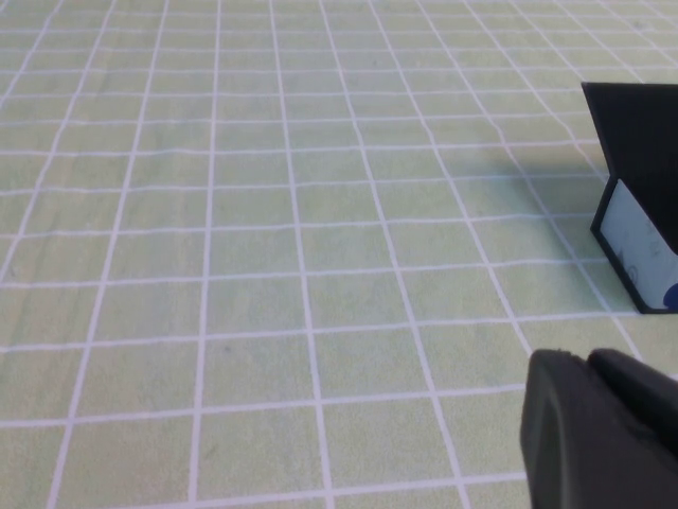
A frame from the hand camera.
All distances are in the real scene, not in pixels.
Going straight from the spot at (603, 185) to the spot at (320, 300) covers 20.2 centimetres.
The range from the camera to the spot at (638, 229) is 31.5 centimetres.
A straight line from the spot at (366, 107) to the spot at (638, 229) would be 21.7 centimetres long.
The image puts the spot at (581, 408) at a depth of 8.7 centimetres.
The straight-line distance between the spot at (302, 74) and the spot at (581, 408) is 45.2 centimetres.
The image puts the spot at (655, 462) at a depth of 7.4 centimetres.
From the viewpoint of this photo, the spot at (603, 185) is 39.4 centimetres away.
